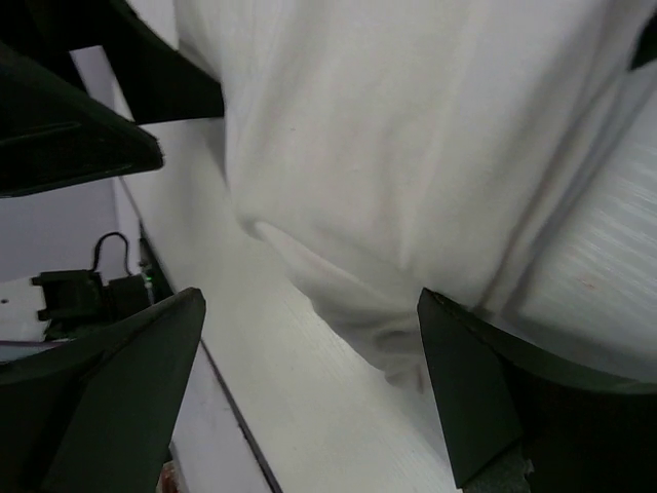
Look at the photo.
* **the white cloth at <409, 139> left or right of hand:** right
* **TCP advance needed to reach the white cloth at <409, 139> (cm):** 1.9
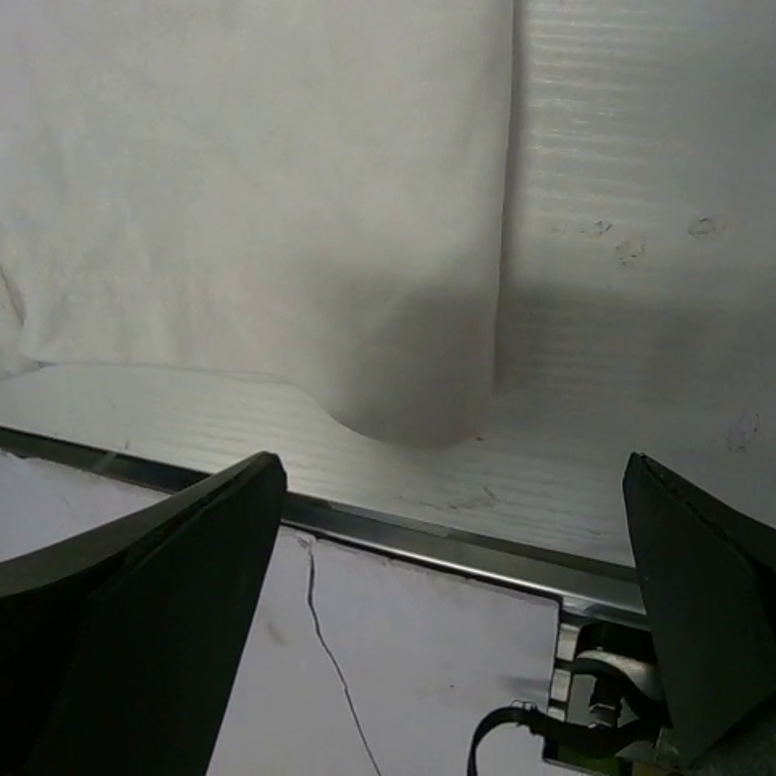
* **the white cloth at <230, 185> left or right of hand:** left
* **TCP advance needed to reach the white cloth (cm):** 5.0
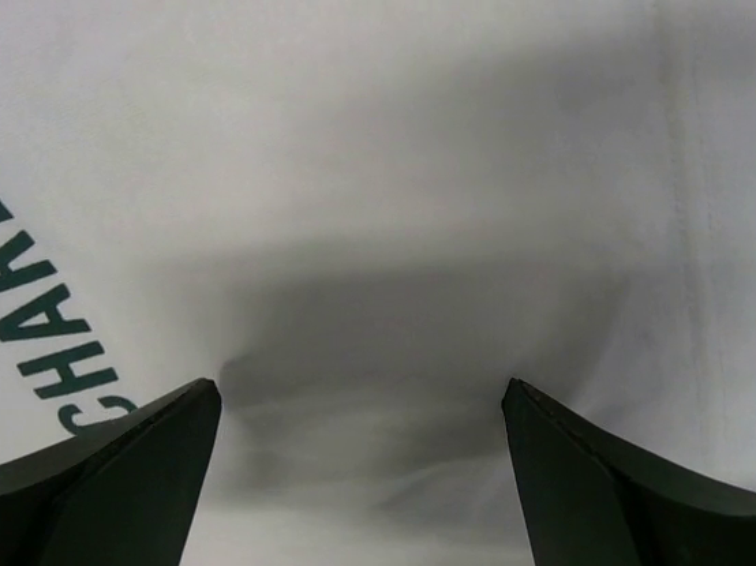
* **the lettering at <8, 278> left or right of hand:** left
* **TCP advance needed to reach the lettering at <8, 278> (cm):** 2.2
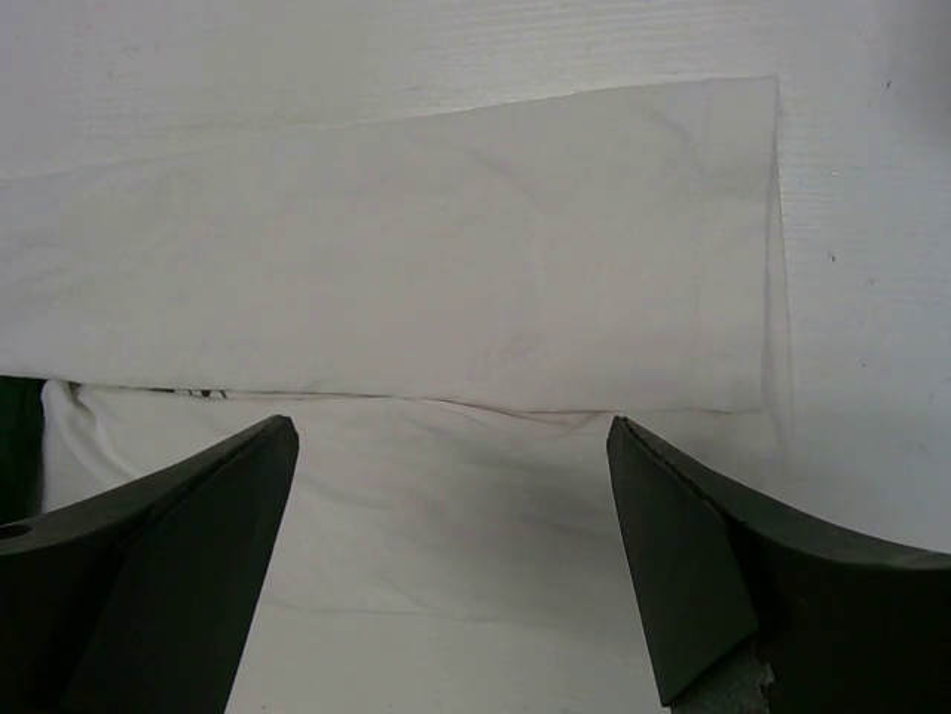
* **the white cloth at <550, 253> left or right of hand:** right
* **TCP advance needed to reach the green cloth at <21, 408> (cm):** 10.3
